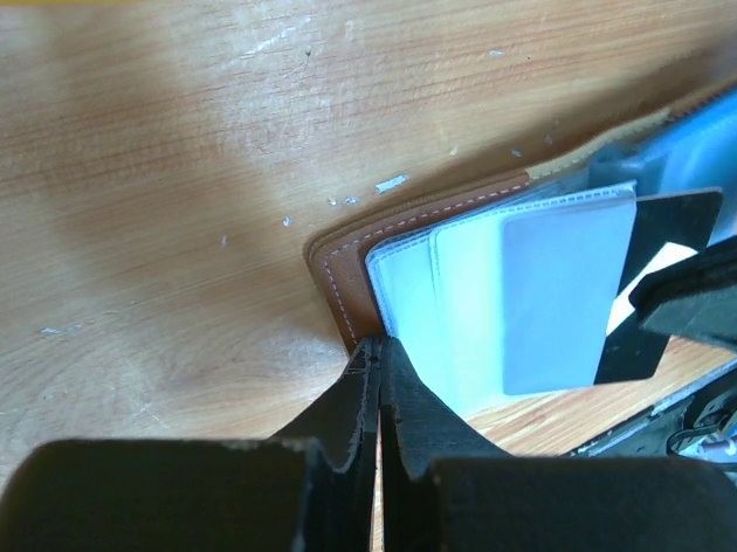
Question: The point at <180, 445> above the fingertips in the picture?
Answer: No.

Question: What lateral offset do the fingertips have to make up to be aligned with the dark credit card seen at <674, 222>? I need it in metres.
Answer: Just about 0.080 metres to the right.

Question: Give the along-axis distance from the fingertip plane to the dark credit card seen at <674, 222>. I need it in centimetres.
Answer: The dark credit card seen at <674, 222> is 1.8 centimetres ahead.

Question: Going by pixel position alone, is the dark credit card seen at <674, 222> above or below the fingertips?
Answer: In the photo, the dark credit card seen at <674, 222> is above the fingertips.

